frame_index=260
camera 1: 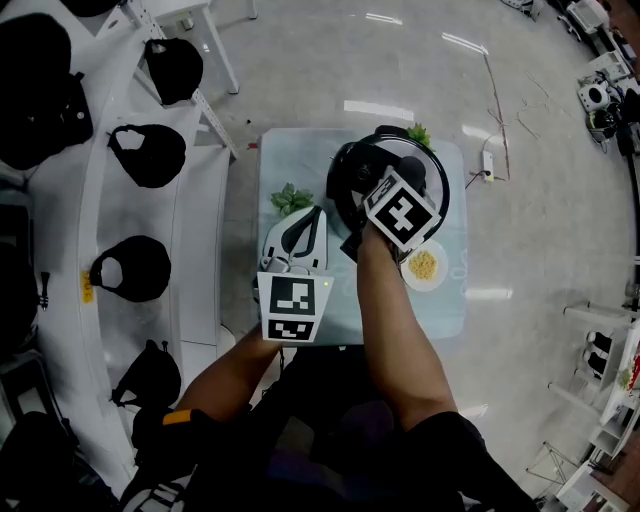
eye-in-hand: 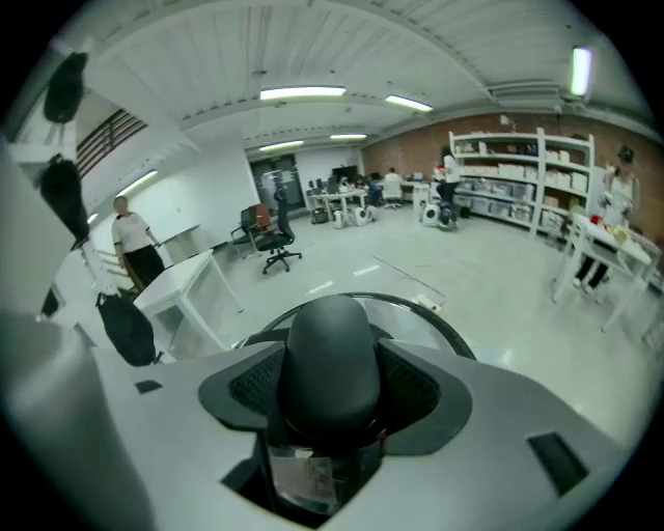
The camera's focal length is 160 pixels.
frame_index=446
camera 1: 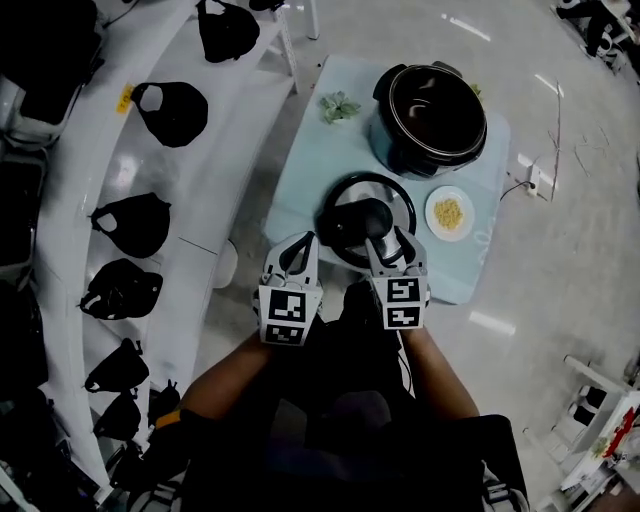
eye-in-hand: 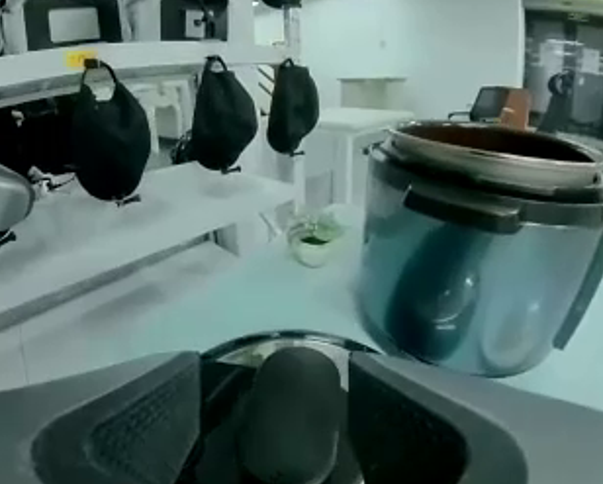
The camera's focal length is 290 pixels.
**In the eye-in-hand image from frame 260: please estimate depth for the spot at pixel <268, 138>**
~3.51 metres

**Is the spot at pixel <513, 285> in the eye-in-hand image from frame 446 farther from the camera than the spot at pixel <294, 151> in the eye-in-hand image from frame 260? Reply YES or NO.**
NO

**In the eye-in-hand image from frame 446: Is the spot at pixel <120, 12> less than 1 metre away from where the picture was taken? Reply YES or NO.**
YES

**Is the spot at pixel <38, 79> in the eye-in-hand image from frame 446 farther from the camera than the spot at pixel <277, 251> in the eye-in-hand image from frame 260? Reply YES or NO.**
NO

